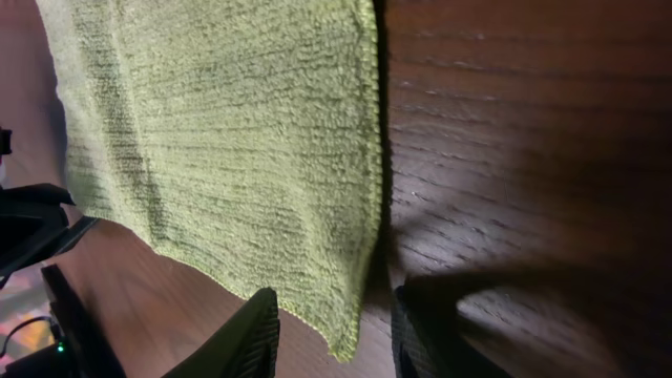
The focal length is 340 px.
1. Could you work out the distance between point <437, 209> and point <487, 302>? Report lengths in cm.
2.4 centimeters
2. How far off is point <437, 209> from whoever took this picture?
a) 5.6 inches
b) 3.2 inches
b) 3.2 inches
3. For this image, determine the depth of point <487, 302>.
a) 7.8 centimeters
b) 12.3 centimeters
a) 7.8 centimeters
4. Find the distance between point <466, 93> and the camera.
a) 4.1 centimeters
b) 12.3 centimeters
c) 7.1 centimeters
c) 7.1 centimeters
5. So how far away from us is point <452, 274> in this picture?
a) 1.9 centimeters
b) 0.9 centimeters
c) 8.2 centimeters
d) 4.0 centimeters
c) 8.2 centimeters
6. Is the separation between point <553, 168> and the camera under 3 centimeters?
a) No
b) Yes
a) No
